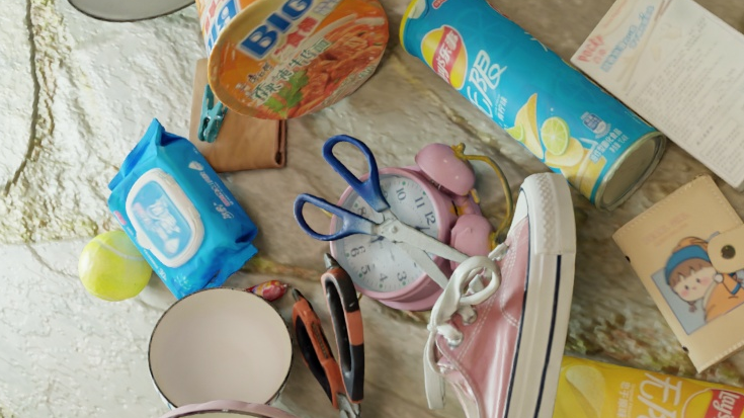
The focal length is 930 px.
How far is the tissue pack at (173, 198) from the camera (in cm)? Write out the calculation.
Opposite edges: (132, 150), (229, 277)
Physical size parallel to the image plane ≈ 14.2 cm
Size in the image = sqrt((229 - 132)^2 + (277 - 150)^2) = 160 px
Distance from the camera = focal length * physical size / size in the image = 930 * 14.2 / 160 = 82.5 cm
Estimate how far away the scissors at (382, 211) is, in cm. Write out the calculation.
Opposite edges: (294, 202), (447, 278)
Physical size parallel to the image plane ≈ 12.8 cm
Size in the image = sqrt((447 - 294)^2 + (278 - 202)^2) = 171 px
Distance from the camera = focal length * physical size / size in the image = 930 * 12.8 / 171 = 69.6 cm
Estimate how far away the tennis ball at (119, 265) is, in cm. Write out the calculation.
Opposite edges: (92, 238), (135, 296)
Physical size parallel to the image plane ≈ 6.7 cm
Size in the image = sqrt((135 - 92)^2 + (296 - 238)^2) = 72 px
Distance from the camera = focal length * physical size / size in the image = 930 * 6.7 / 72 = 86.5 cm
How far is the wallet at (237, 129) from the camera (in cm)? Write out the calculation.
Opposite edges: (193, 91), (286, 164)
Physical size parallel to the image plane ≈ 10.7 cm
Size in the image = sqrt((286 - 193)^2 + (164 - 91)^2) = 118 px
Distance from the camera = focal length * physical size / size in the image = 930 * 10.7 / 118 = 84.3 cm
